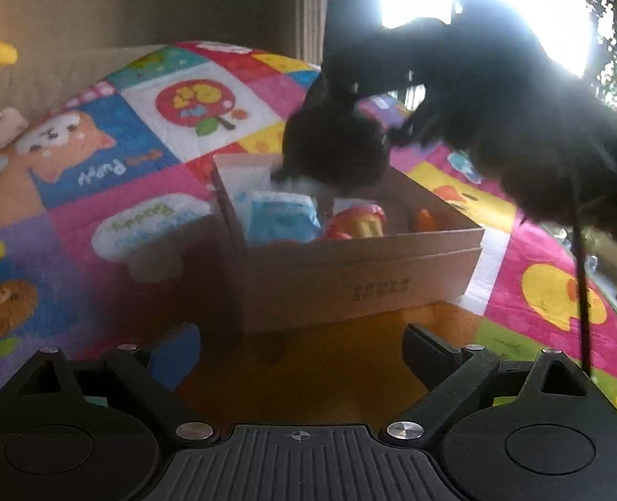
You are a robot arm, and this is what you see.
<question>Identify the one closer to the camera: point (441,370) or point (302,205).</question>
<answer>point (441,370)</answer>
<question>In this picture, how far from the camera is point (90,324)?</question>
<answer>21.6cm</answer>
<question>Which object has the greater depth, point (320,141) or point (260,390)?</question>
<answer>point (320,141)</answer>
